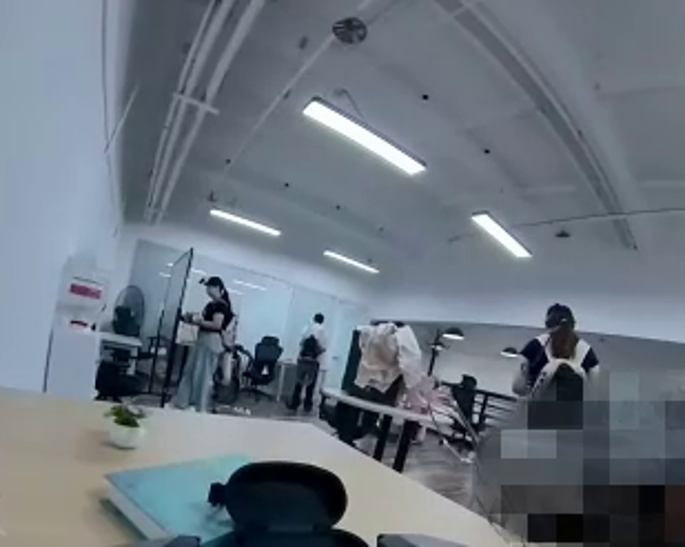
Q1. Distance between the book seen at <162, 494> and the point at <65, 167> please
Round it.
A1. roughly 1.7 metres

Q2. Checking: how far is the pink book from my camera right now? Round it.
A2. I can't find the pink book in this picture.

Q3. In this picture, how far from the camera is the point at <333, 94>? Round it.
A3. roughly 3.5 metres

